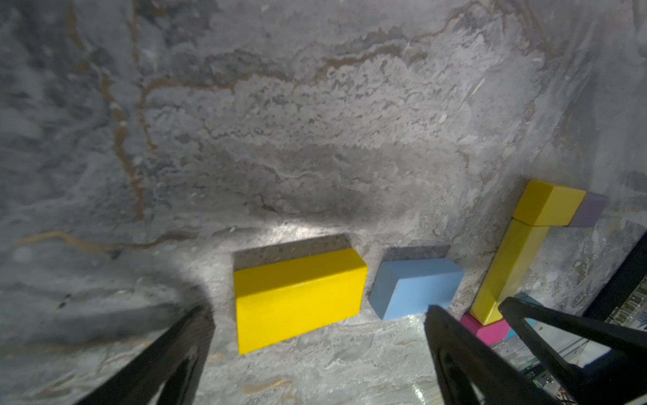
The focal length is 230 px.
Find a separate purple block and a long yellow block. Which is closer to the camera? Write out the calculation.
Separate purple block: pixel (587, 211), depth ≈ 19.7 cm
Long yellow block: pixel (549, 203), depth ≈ 16.3 cm
Depths: 16.3 < 19.7
Answer: long yellow block
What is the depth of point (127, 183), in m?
0.07
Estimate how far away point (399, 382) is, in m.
0.20
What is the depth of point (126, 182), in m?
0.07
